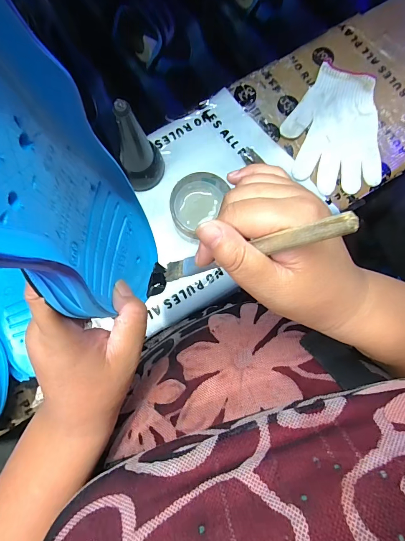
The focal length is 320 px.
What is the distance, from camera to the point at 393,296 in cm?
21.6

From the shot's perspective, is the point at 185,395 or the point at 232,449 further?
the point at 185,395

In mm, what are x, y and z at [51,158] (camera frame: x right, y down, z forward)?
(-66, -49, 139)

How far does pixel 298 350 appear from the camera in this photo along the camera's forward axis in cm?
26.1

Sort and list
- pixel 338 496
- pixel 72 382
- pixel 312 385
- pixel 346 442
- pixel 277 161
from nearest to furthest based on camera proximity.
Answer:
pixel 338 496 < pixel 346 442 < pixel 72 382 < pixel 312 385 < pixel 277 161

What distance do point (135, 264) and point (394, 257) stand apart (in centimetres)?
60.4

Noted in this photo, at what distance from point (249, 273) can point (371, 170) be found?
39.4 cm

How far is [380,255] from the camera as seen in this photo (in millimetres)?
685

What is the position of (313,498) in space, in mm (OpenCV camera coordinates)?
(49, 100, 140)

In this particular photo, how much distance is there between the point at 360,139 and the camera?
47.1cm

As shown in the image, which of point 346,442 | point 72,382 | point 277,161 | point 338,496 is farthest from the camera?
point 277,161

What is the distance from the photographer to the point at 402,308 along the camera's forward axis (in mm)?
212

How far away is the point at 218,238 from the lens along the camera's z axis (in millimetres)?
176

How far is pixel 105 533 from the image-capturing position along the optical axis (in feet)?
0.488

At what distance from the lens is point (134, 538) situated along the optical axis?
0.144 metres

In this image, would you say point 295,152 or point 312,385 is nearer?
point 312,385

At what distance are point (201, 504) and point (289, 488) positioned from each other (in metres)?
0.042

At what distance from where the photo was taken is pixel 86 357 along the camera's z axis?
20.3 centimetres

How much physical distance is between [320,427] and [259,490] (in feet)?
0.163

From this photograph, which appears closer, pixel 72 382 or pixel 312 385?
pixel 72 382

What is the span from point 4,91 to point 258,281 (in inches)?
5.52

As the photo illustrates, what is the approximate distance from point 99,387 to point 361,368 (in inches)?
7.88

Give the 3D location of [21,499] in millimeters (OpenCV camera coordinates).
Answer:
(-122, 154, 214)
